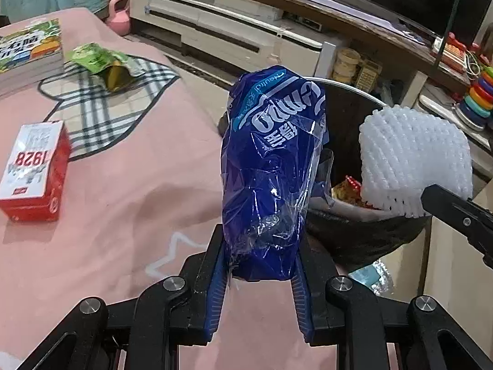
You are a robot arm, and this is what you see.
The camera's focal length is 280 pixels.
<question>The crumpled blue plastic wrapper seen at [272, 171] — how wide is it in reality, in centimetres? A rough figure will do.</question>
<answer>Approximately 4 cm.</answer>
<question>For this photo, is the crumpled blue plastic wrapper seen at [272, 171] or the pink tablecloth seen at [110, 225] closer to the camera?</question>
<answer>Looks like the crumpled blue plastic wrapper.</answer>
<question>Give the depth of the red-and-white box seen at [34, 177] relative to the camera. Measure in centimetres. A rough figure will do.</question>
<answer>Its depth is about 16 cm.</answer>
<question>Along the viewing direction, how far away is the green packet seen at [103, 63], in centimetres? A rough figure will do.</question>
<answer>The green packet seen at [103, 63] sits about 27 cm away.</answer>
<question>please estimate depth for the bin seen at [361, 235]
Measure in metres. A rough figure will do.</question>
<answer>0.19 m.</answer>
